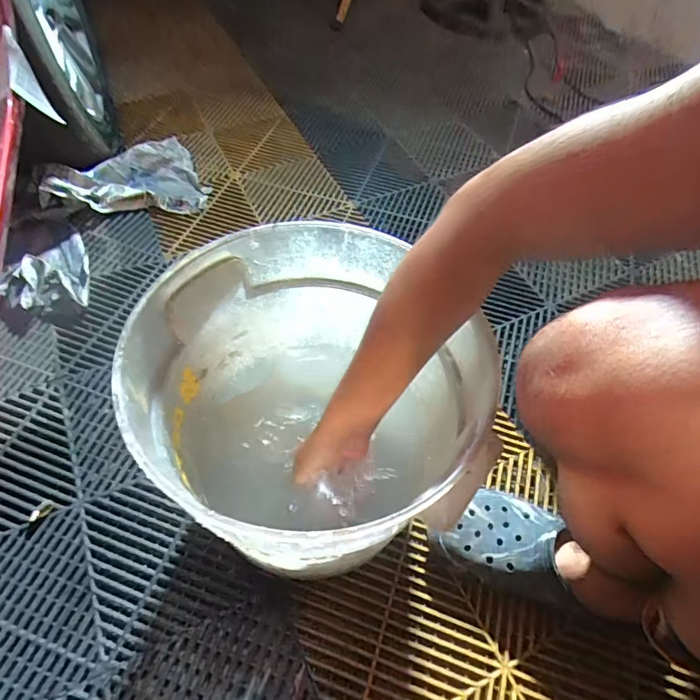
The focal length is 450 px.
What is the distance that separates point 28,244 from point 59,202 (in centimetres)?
8.8

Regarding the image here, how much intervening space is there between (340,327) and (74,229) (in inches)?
22.51

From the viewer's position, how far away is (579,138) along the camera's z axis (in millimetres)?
264

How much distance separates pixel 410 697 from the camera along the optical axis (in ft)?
1.600

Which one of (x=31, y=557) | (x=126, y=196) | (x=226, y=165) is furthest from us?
(x=226, y=165)

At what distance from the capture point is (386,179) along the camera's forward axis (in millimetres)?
961

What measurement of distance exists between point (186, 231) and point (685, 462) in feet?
2.853

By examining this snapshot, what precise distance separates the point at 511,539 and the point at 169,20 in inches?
53.64

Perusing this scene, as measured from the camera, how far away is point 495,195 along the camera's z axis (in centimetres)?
32.1

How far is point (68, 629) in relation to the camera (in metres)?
0.508

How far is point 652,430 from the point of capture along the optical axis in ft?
0.656

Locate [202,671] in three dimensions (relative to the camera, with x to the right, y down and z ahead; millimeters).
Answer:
(-160, 350, 494)

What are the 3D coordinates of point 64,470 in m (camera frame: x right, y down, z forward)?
(-0.380, 0.160, 0.604)

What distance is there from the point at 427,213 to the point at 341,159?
25.4 cm

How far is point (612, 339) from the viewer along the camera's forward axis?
217 millimetres

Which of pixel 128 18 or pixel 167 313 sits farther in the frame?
pixel 128 18

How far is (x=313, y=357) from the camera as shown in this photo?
598 mm

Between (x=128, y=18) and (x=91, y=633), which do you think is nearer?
(x=91, y=633)

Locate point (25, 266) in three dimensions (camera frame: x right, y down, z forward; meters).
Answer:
(-0.510, -0.131, 0.714)

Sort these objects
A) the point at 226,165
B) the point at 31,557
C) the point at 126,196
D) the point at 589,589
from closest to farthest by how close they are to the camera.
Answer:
the point at 589,589 < the point at 31,557 < the point at 126,196 < the point at 226,165

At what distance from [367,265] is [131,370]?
0.842ft

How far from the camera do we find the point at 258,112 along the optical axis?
41.75 inches
